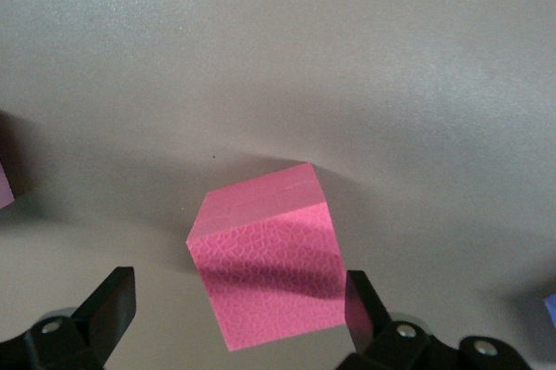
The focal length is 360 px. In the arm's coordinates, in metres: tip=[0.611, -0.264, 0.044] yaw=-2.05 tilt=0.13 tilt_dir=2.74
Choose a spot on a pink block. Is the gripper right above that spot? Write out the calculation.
Pink block: at (263, 245)
Where the gripper would land: (240, 287)
Gap right in the picture ≈ 0.010 m
Gap up in the picture ≈ 0.026 m
Picture right, in the arm's axes = (cos(yaw), sin(yaw)) = (cos(-2.05), sin(-2.05)) = (-0.461, -0.887)
Picture up, in the arm's axes = (-sin(yaw), cos(yaw)) = (0.887, -0.461)
Move = gap right × picture right + gap up × picture up = 0.010 × (-0.461, -0.887) + 0.026 × (0.887, -0.461) = (0.018, -0.021) m
Target = tip + move = (0.611, -0.264) + (0.018, -0.021) = (0.629, -0.285) m
Length of the move = √(0.018² + (-0.021)²) = 0.028 m
Lined up (within 0.02 m)? 0.028 ≥ 0.02, so no
